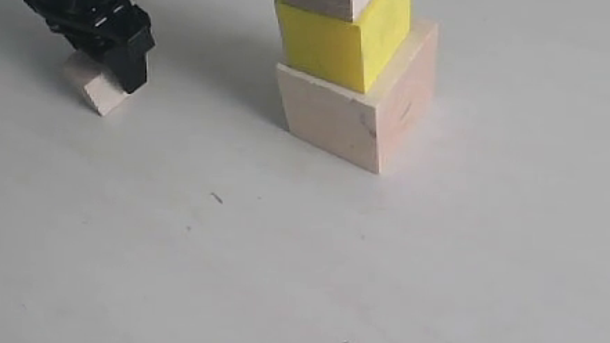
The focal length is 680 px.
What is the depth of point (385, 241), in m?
0.471
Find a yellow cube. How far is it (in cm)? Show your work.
Location: (336, 50)
Opposite edges: (287, 57), (410, 14)
Apparent size = sqrt((410 - 287)**2 + (57 - 14)**2) = 130 px
Actual size ~ 8.1 cm
Depth = focal length * actual size / apparent size = 680 * 8.1 / 130 = 42.4 cm
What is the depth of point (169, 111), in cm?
57.1
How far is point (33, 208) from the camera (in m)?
0.554
